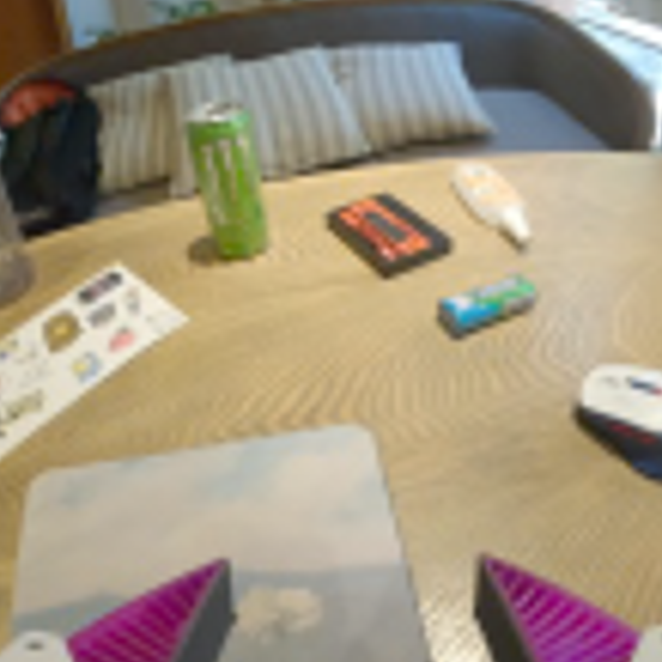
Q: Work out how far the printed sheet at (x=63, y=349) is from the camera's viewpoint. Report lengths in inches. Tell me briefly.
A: I'd say 17.8 inches.
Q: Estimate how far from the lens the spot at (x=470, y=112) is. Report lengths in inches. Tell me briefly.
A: Somewhere near 45.1 inches.
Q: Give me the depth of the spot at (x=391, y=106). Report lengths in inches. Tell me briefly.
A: It's roughly 46.2 inches from the lens.
